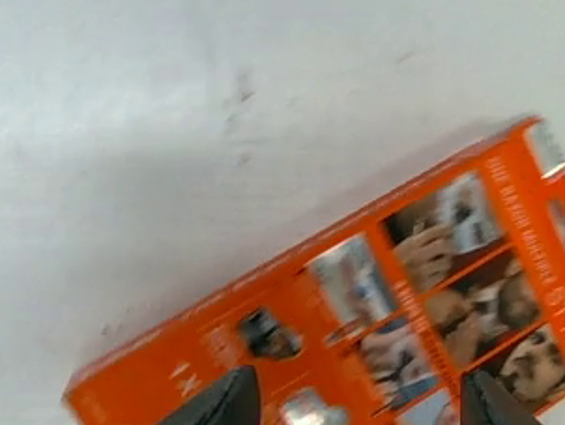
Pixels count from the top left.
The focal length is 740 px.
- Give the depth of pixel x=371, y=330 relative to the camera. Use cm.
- That's 25.0 centimeters.
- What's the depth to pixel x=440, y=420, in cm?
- Roughly 25.6 centimeters from the viewpoint.
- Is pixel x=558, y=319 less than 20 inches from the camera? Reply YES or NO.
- YES.
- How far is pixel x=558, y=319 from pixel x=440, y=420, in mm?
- It comes to 58 millimeters.
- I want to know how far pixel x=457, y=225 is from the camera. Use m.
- Depth: 0.254 meters.
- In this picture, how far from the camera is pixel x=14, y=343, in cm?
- I'd estimate 25.8 centimeters.
